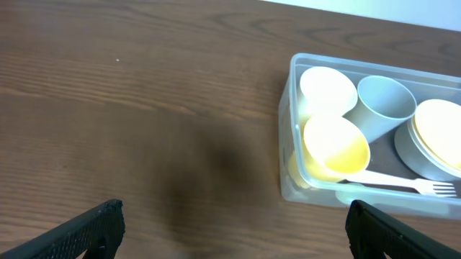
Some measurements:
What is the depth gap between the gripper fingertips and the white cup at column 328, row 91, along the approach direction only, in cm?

22.2

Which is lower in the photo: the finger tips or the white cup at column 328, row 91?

the finger tips

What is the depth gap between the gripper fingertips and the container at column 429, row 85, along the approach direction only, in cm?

26.5

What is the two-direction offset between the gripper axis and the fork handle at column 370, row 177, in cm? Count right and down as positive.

[+20.0, +13.7]

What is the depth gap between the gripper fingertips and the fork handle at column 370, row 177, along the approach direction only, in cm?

20.1

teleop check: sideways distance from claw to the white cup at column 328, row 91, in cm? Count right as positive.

+12.5

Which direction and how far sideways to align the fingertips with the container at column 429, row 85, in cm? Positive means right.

+29.1

